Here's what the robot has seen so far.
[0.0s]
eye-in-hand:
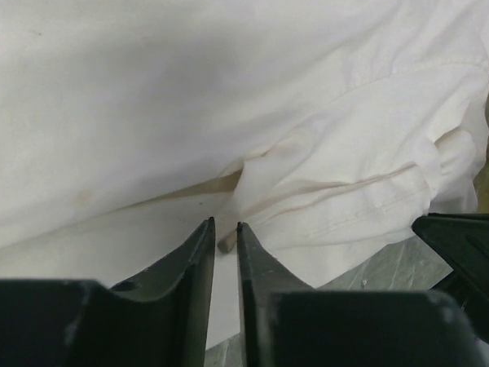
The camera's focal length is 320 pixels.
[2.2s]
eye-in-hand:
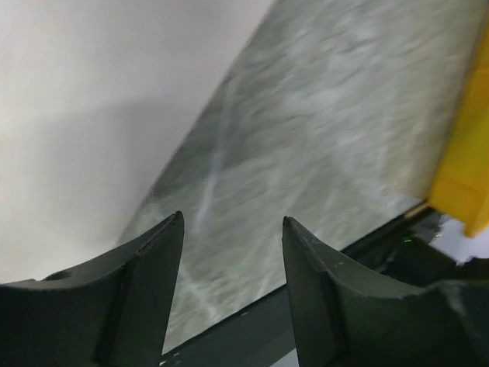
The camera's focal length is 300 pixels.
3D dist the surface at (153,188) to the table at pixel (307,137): 10.9 cm
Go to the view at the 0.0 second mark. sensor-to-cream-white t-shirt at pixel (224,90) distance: 15.9 cm
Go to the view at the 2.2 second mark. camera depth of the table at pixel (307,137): 20.9 cm
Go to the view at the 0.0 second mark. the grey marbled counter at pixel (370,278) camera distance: 28.6 cm
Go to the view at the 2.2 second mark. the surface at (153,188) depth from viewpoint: 16.3 cm
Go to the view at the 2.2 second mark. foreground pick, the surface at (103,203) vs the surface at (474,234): The surface at (103,203)
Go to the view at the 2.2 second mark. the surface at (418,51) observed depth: 23.3 cm
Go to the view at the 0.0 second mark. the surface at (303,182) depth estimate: 19.3 cm
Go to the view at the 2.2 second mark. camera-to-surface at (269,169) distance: 20.3 cm
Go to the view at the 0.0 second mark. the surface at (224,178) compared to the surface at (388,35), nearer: The surface at (224,178)
